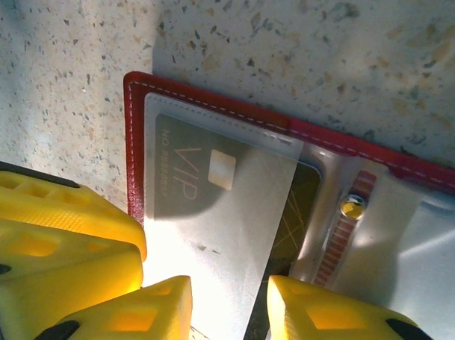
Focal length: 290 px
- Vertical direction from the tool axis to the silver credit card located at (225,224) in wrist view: Up
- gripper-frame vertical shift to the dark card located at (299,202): Up 3.3 centimeters
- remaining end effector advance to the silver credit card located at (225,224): 1.1 centimeters
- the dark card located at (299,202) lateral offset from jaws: Right 1.8 centimeters
